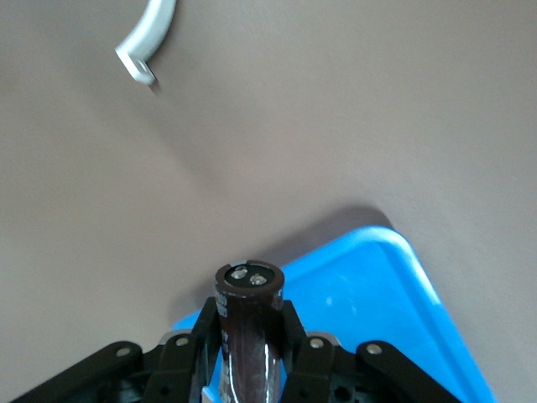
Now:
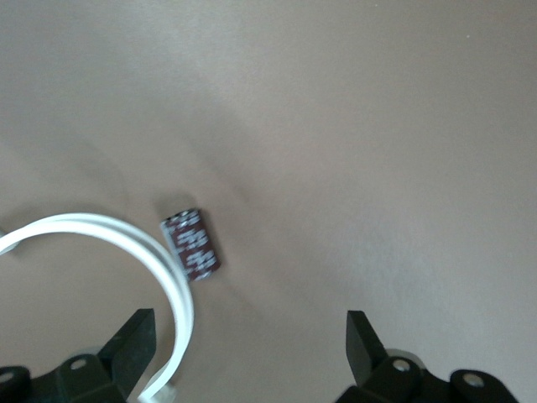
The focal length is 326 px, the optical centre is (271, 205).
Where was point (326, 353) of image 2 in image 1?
[307, 53]
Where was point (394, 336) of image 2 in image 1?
[381, 40]
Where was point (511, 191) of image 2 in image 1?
out of view
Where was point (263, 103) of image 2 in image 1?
out of view
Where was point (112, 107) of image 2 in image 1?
out of view
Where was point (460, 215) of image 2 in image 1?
out of view
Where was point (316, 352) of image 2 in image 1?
[297, 50]
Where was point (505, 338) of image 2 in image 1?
[505, 60]
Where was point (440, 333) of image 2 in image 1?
[432, 44]
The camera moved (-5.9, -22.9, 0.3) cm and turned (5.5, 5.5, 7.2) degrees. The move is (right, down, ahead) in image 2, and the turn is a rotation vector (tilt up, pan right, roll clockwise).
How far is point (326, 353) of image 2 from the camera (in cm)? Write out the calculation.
In image 1: (307, 53)
Lens distortion: small
Corrected for the turn = (307, 53) rotated by (-5.5, -5.5, -7.2) degrees = (258, 89)
Shift in y = 89 - 353 = -264 px
Pixels from centre = 89 - 205 = -116 px
Depth = (focal length * move down - pixels from centre * move ahead) / shift = (326 * (-22.9) - (-116) * 0.3) / (-264) = (-7465.4 - (-34.8)) / (-264) = -7430.6 / (-264) = 28.1 cm
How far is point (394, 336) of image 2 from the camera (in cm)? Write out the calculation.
In image 1: (381, 40)
Lens distortion: small
Corrected for the turn = (381, 40) rotated by (-5.5, -5.5, -7.2) degrees = (325, 71)
Shift in y = 71 - 336 = -265 px
Pixels from centre = 71 - 205 = -134 px
Depth = (focal length * move down - pixels from centre * move ahead) / shift = (326 * (-22.9) - (-134) * 0.3) / (-265) = (-7465.4 - (-40.2)) / (-265) = -7425.2 / (-265) = 28.0 cm
